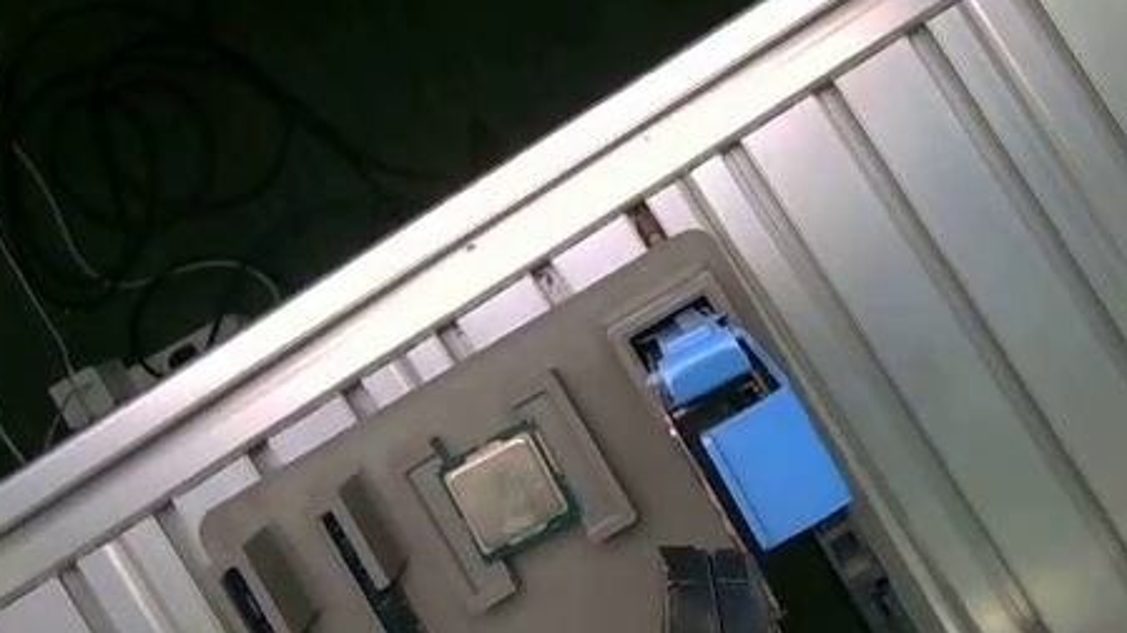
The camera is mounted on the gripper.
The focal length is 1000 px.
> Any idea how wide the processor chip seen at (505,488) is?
About 0.034 m
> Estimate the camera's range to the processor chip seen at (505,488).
About 0.332 m
